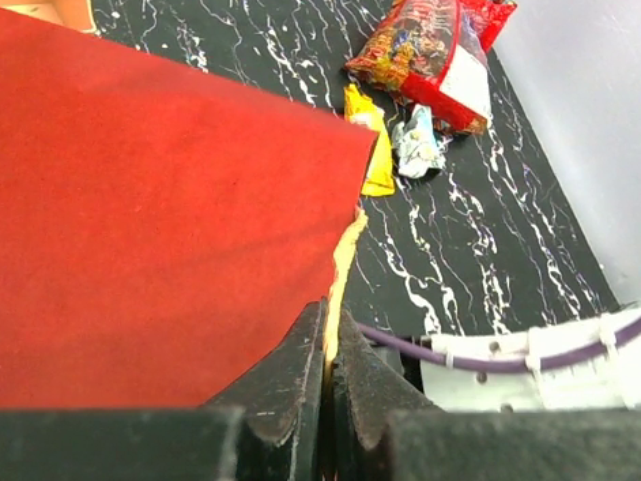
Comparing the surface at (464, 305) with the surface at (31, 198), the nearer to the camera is the surface at (31, 198).
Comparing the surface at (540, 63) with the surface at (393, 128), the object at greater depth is the surface at (540, 63).
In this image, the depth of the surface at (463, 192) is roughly 0.667 m.
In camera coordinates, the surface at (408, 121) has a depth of 0.631 m.
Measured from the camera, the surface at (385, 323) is 0.525 m away.
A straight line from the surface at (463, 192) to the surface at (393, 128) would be 0.124 m long.
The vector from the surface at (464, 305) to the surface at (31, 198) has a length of 0.475 m.
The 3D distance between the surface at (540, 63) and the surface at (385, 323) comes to 0.556 m.
